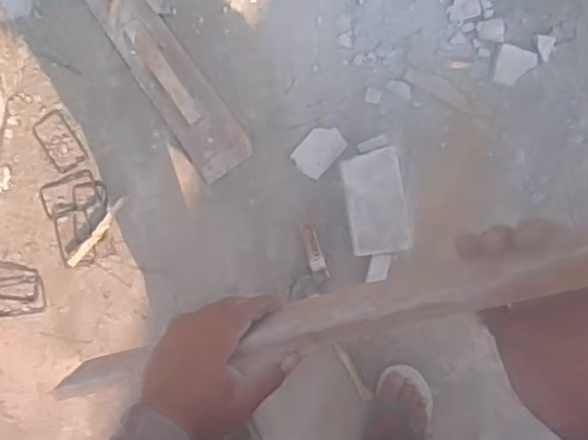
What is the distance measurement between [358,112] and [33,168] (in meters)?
0.684

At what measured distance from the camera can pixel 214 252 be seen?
128.4 cm

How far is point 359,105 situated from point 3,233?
0.790 meters

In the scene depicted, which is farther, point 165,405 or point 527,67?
point 527,67

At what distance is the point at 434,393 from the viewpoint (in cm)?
131.6

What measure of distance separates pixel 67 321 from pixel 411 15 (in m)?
0.946

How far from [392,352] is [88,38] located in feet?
2.932

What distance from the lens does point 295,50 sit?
1281 millimetres

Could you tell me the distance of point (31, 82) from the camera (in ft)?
4.215

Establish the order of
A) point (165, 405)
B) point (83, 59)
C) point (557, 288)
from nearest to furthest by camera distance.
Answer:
1. point (557, 288)
2. point (165, 405)
3. point (83, 59)

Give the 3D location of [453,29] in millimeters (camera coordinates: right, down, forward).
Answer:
(311, -375, 1278)

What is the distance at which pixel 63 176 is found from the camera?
1.305 meters

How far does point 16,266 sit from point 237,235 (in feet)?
1.582

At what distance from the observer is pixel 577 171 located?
1276 mm

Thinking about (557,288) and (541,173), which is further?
(541,173)

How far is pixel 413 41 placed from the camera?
1.278m

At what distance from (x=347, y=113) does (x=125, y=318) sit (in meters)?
0.627

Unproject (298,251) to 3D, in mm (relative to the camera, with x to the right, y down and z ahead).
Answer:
(8, 66, 1286)

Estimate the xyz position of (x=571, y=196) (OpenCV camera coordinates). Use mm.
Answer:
(538, -45, 1277)

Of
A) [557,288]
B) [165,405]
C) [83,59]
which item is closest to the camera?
[557,288]

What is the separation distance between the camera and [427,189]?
128.4cm

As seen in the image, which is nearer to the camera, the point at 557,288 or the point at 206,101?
the point at 557,288

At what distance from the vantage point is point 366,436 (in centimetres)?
130.2
